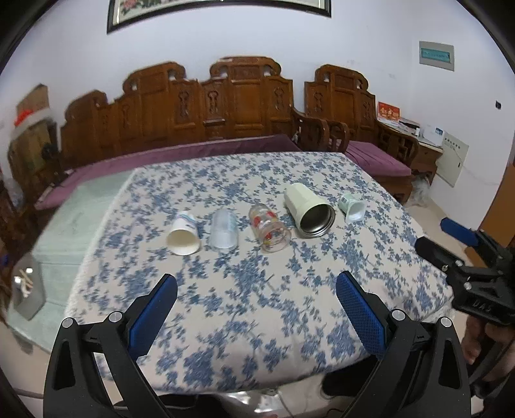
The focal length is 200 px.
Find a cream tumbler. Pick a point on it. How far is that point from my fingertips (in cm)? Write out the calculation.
Where the fingertips would meet: pixel (257, 270), depth ≈ 13.1 cm
Cream tumbler: pixel (309, 206), depth ≈ 40.1 cm
Forward = object depth - fingertip depth = 40.1 - 13.1 = 27.0 cm
Right of the fingertips ≈ 10.8 cm
Down from the fingertips ≈ -6.0 cm
Straight-line distance = √(forward² + right² + down²) = √(27.0² + 10.8² + (-6.0)²) = 29.7 cm
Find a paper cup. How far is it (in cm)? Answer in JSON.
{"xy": [183, 233], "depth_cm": 37.7}
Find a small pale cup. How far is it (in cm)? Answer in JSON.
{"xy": [352, 207], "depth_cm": 47.5}
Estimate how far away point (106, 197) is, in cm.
58.4
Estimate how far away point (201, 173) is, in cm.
69.2
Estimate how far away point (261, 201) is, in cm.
55.7
